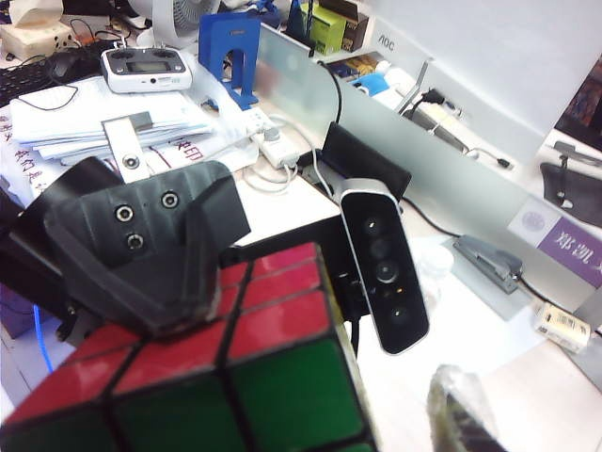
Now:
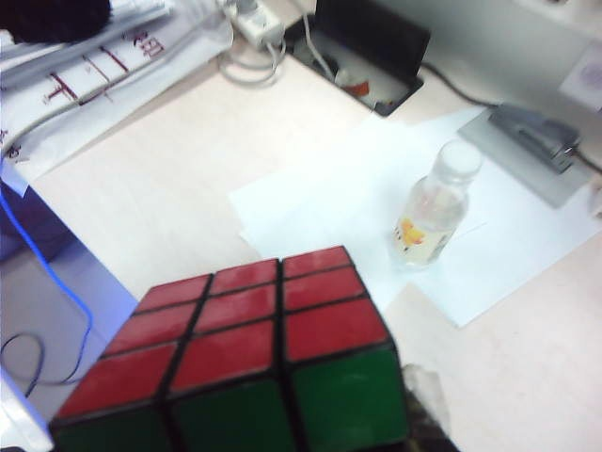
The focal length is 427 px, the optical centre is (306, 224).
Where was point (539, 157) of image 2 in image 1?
[492, 279]
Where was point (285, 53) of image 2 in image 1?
[296, 174]
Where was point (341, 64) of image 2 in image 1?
[338, 188]
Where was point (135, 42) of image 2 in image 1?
[180, 148]
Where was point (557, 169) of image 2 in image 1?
[506, 290]
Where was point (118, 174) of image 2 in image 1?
hidden
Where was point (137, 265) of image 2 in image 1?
hidden
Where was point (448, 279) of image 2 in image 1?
[420, 366]
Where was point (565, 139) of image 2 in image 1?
[512, 267]
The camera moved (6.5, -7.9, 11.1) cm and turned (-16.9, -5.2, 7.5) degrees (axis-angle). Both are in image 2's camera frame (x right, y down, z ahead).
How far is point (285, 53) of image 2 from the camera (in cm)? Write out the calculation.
Match in image 1: (296, 174)
Lens distortion: small
With the camera's turn undone = (296, 174) rotated by (16.9, 5.2, -7.5) degrees = (320, 37)
Disparity in x = 320 − 285 = 35 px
Pixels from centre = 320 − 306 = 14 px
Depth = (focal length × move right − pixels from centre × move ahead) / disparity = (427 × 6.5 − 14 × 11.1) / 35 = (2775.5 − 155.4) / 35 = 2620.1 / 35 = 74.9 cm
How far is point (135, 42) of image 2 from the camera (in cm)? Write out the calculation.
Match in image 1: (180, 148)
Lens distortion: small
With the camera's turn undone = (180, 148) rotated by (16.9, 5.2, -7.5) degrees = (193, 27)
Disparity in x = 193 − 135 = 58 px
Pixels from centre = 193 − 306 = -113 px
Depth = (focal length × move right − pixels from centre × move ahead) / disparity = (427 × 6.5 − (-113) × 11.1) / 58 = (2775.5 − (-1254.3)) / 58 = 4029.8 / 58 = 69.5 cm
